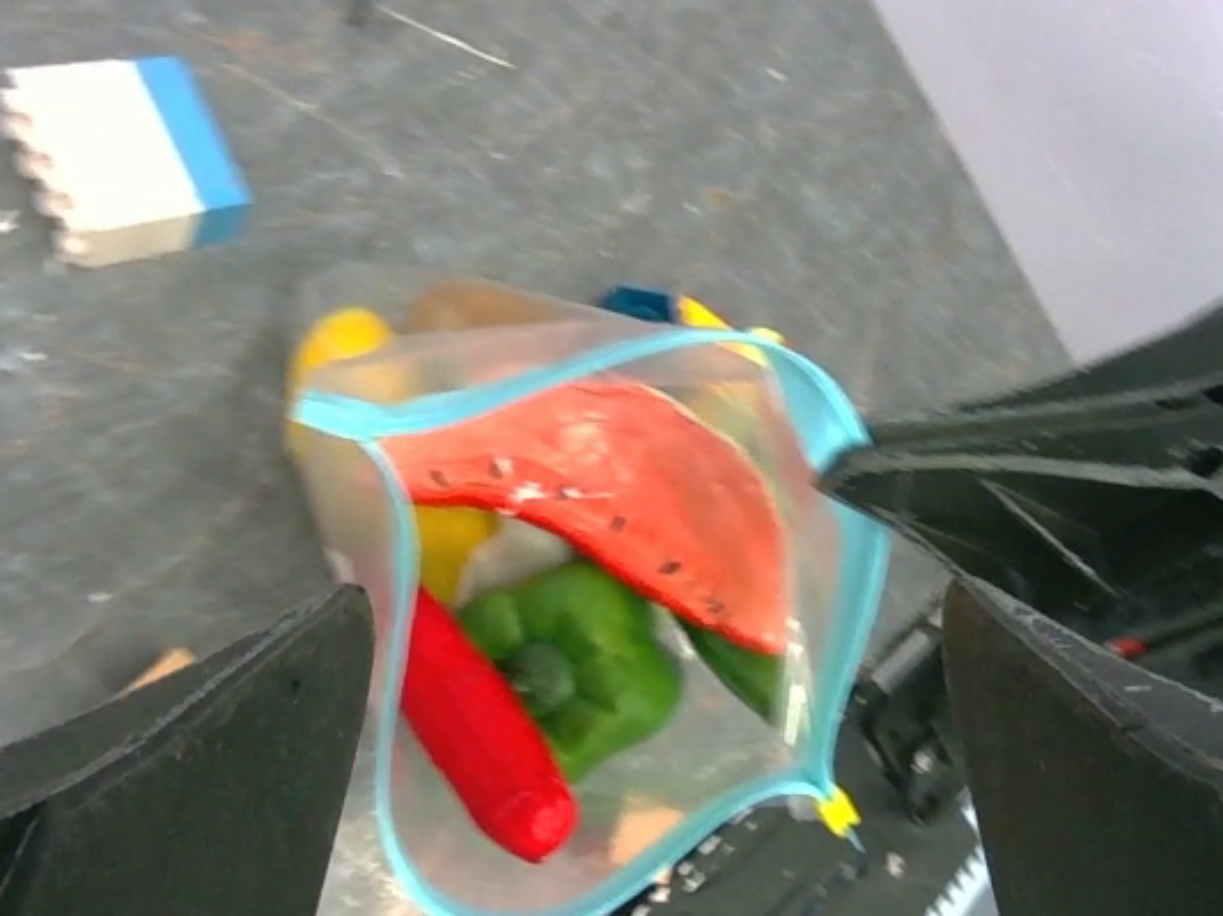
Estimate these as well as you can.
How much jaw opening does the white-blue block require?
Options: 2.3 cm | 11.5 cm | 6.8 cm | 4.0 cm
-> 6.8 cm
Between the red chili at [485, 744] and the white-blue block, which is at greater depth?
Options: the red chili | the white-blue block
-> the white-blue block
Measure the red chili at [485, 744] to the white-blue block at [106, 122], straight line.
Options: 13.3 cm | 26.7 cm
-> 26.7 cm
